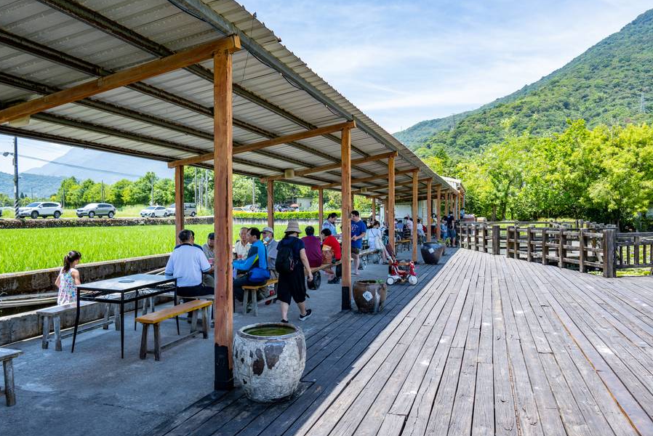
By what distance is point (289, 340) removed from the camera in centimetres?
323

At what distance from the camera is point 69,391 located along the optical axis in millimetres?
3518

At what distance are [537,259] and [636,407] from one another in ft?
36.4

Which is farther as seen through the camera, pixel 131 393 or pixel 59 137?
pixel 59 137

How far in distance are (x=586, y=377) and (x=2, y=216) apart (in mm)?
38824

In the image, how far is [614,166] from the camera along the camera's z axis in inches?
1192

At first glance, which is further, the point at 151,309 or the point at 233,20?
the point at 151,309

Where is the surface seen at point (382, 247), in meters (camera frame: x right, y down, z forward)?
(1.39, 0.74, 10.64)

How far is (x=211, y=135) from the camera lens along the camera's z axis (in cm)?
702

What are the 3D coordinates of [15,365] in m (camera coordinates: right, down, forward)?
(-3.06, 1.45, 4.12)

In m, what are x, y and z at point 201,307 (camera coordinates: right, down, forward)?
(-1.47, 1.05, 4.96)

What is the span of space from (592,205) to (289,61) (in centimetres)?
3367

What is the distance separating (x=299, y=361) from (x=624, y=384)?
2.73 metres

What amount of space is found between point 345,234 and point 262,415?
13.7ft

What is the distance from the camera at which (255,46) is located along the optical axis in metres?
3.82

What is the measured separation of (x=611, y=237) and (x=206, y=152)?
9109 millimetres

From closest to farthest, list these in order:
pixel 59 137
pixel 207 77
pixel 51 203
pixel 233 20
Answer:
pixel 233 20
pixel 207 77
pixel 59 137
pixel 51 203

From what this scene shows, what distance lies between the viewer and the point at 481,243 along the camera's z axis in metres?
19.4

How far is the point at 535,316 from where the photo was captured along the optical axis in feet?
20.0

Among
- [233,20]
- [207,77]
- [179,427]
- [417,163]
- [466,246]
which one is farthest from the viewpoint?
[466,246]

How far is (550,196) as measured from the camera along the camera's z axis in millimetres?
31957

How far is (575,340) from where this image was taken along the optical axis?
4.88 m
